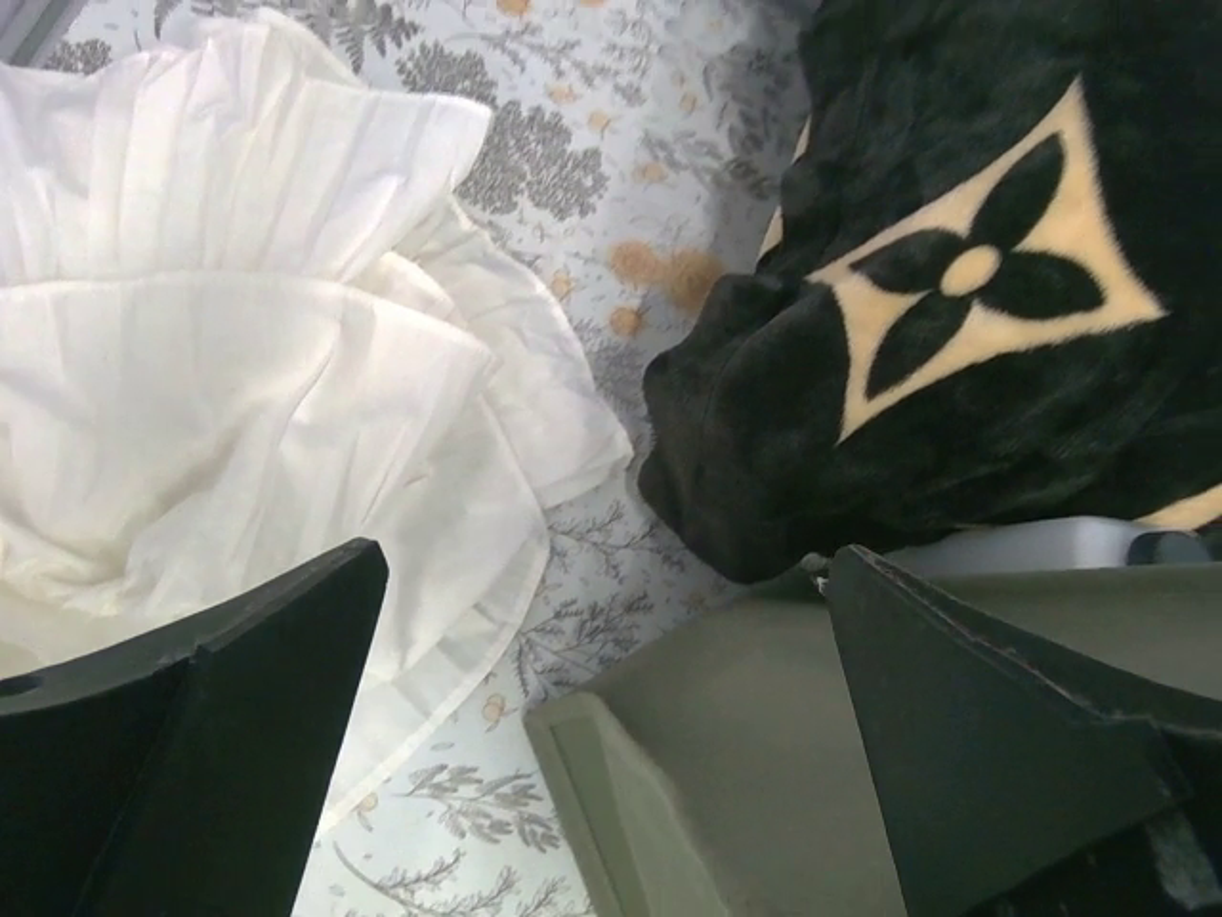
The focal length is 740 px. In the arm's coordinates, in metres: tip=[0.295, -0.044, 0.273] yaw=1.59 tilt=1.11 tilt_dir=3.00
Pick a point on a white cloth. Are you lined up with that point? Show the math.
White cloth: pixel (273, 358)
Spot straight below the gripper: (455, 601)
Offset right in the image ≈ -0.090 m
Offset up in the image ≈ 0.106 m
Image right, in the arm's axes = (cos(yaw), sin(yaw)) = (cos(1.59), sin(1.59)) = (-0.019, 1.000)
Image up, in the arm's axes = (-sin(yaw), cos(yaw)) = (-1.000, -0.019)
Move = offset right × image right + offset up × image up = -0.090 × (-0.019, 1.000) + 0.106 × (-1.000, -0.019) = (-0.104, -0.092) m
Goal = tip + move = (0.295, -0.044) + (-0.104, -0.092) = (0.191, -0.136) m
Distance to move = √((-0.104)² + (-0.092)²) = 0.139 m
Lined up (within 0.02 m)? 0.139 ≥ 0.02, so no
